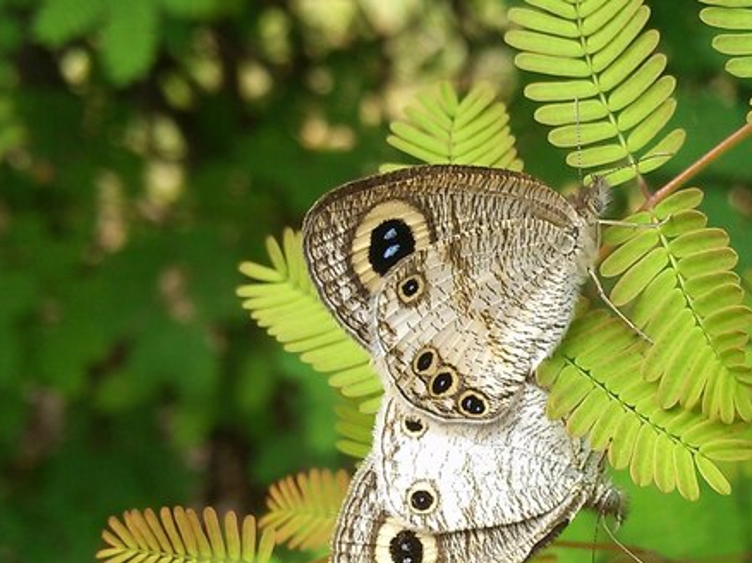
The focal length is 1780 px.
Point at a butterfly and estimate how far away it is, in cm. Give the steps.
Location: (454, 278)
Edge pixels: (309, 268), (577, 285)
Span in pixels = √((577 − 309)² + (285 − 268)²) = 269 px
Actual span ≈ 2.0 cm
Depth = focal length × actual span ÷ span in pixels = 1780 × 2.0 ÷ 269 = 13.2 cm
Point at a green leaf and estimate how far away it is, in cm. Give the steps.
Location: (306, 321)
Edge pixels: (254, 263), (373, 412)
Span in pixels = √((373 − 254)² + (412 − 263)²) = 191 px
Actual span ≈ 1.6 cm
Depth = focal length × actual span ÷ span in pixels = 1780 × 1.6 ÷ 191 = 14.9 cm
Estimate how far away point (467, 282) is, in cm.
13.3
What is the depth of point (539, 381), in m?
0.13
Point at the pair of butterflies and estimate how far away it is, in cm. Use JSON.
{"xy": [455, 375], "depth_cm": 13.1}
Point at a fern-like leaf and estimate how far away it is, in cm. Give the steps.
Location: (685, 308)
Edge pixels: (654, 210), (723, 421)
Span in pixels = √((723 − 654)² + (421 − 210)²) = 222 px
Actual span ≈ 1.6 cm
Depth = focal length × actual span ÷ span in pixels = 1780 × 1.6 ÷ 222 = 12.8 cm
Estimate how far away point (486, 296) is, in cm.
13.2
